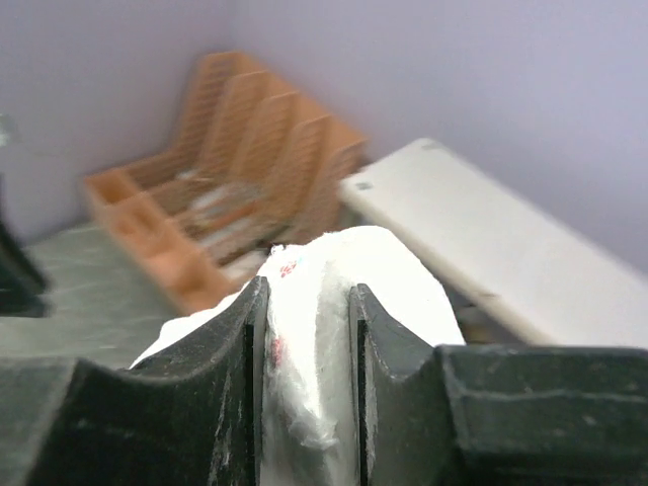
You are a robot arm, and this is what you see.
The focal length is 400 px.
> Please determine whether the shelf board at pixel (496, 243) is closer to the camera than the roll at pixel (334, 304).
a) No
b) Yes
a) No
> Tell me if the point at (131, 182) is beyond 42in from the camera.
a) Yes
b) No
b) No
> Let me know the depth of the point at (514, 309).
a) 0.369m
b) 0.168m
a) 0.369m
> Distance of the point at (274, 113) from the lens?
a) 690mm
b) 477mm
a) 690mm
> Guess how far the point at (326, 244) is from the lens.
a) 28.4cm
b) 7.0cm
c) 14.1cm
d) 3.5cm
c) 14.1cm
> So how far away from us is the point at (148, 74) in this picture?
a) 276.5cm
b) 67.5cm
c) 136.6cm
b) 67.5cm
